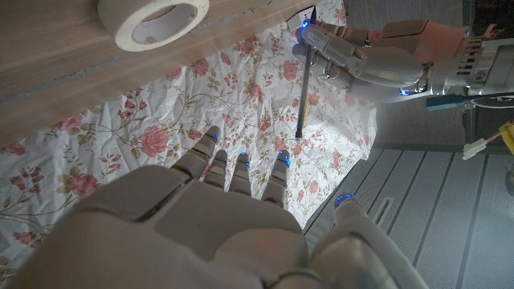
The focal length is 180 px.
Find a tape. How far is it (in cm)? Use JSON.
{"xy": [157, 18], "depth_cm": 23.4}
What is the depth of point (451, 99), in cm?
18.9
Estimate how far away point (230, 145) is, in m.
0.670
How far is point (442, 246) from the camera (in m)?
1.162
